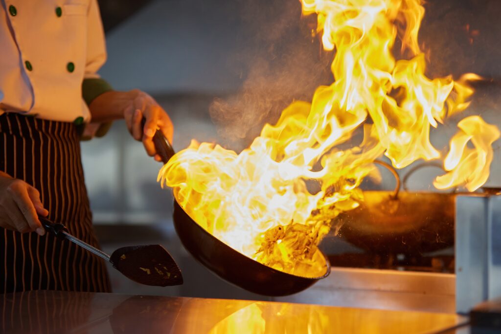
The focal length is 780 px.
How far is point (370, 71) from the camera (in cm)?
192.4
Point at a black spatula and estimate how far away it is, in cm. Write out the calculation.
Location: (130, 258)
Endpoints: (38, 217), (182, 278)
Apparent span = √((182 − 38)² + (278 − 217)²) = 156 px
Physical span ≈ 31.2 cm
Distance from the camera = focal length × physical span ÷ apparent span = 780 × 31.2 ÷ 156 = 156.0 cm
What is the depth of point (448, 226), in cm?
181.3
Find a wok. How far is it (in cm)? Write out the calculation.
Location: (229, 255)
Endpoints: (143, 124), (287, 294)
Apparent span = √((287 − 143)² + (294 − 124)²) = 223 px
Physical span ≈ 44.5 cm
Distance from the camera = focal length × physical span ÷ apparent span = 780 × 44.5 ÷ 223 = 155.7 cm
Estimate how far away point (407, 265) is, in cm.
193.8
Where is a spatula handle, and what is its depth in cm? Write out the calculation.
Location: (66, 235)
Endpoints: (38, 218), (109, 258)
Apparent span = √((109 − 38)² + (258 − 218)²) = 81 px
Physical span ≈ 16.7 cm
Distance from the camera = focal length × physical span ÷ apparent span = 780 × 16.7 ÷ 81 = 160.8 cm
